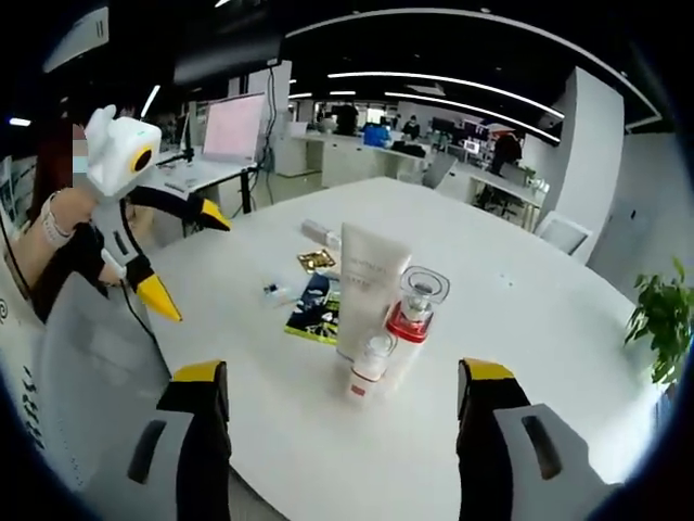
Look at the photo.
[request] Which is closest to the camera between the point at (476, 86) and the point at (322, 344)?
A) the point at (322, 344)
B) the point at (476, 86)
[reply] A
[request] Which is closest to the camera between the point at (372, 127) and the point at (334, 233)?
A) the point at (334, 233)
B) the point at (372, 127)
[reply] A
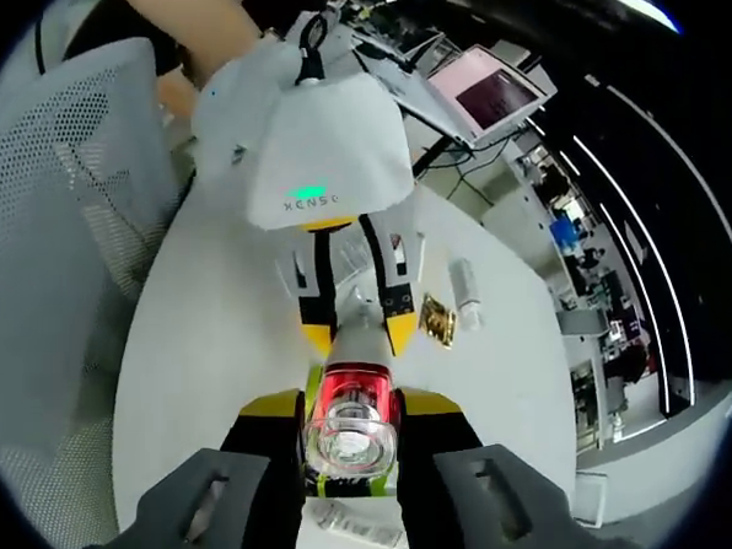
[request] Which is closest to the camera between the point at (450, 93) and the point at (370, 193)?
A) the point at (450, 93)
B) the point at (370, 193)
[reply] B
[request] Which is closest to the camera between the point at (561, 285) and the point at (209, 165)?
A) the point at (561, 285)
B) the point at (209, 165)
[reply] B
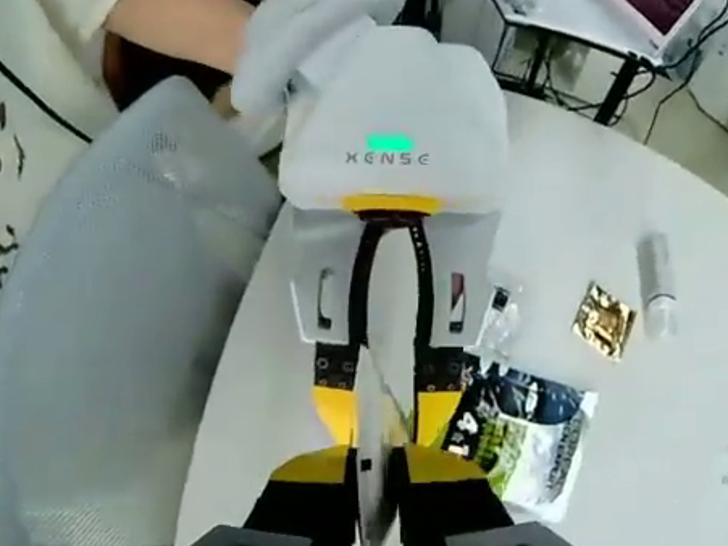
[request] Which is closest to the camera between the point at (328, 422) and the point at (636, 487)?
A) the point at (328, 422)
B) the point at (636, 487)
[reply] A
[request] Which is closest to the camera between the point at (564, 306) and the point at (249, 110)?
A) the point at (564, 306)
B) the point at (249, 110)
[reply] B
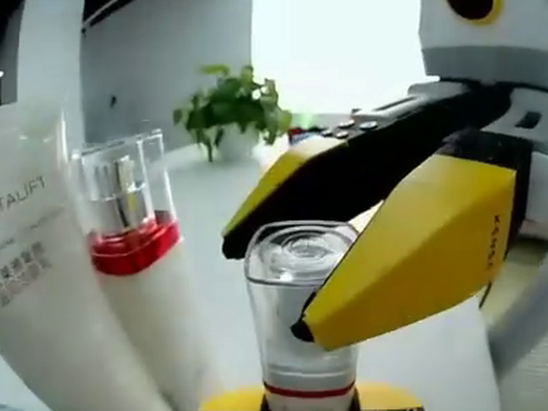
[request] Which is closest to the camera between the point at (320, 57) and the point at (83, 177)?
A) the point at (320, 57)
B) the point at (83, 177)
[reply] B
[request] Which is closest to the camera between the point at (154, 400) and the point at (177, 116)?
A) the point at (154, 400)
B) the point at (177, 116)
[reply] A
